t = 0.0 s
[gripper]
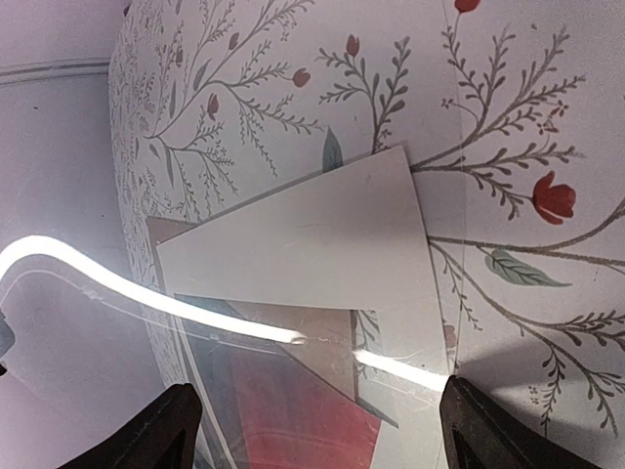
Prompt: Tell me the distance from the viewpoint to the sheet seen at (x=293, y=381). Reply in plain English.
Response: That's 0.168 m.

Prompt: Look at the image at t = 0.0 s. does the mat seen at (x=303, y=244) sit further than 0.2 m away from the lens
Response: No.

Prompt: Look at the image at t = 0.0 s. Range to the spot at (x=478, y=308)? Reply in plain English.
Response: The camera is 0.084 m from the spot at (x=478, y=308).

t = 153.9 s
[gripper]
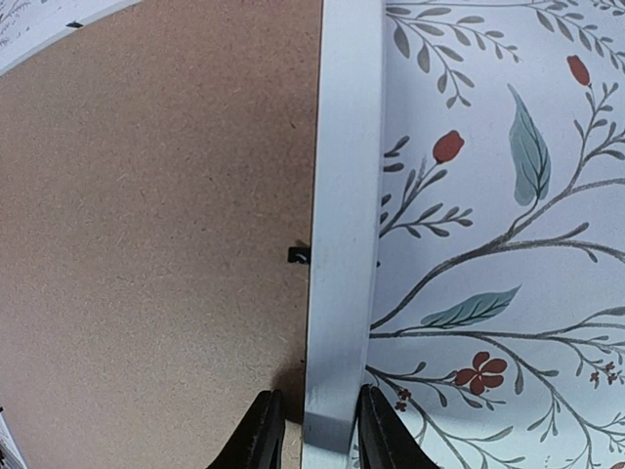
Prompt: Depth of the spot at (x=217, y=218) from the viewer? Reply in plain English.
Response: It's about 0.091 m away.

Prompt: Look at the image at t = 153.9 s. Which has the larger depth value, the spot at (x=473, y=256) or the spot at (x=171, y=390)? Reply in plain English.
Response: Looks like the spot at (x=171, y=390).

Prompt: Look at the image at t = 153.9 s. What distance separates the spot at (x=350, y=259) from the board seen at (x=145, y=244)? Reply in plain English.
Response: Roughly 0.066 m in a straight line.

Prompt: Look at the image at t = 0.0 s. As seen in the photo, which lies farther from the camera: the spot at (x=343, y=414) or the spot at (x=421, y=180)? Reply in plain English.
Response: I think the spot at (x=343, y=414).

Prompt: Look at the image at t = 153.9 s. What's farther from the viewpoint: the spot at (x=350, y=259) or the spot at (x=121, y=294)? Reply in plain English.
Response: Farther: the spot at (x=121, y=294)

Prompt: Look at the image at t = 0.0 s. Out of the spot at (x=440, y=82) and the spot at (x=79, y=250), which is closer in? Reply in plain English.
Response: The spot at (x=440, y=82) is closer.

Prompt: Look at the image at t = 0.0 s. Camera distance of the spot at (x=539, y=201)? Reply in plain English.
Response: Its depth is about 0.067 m.

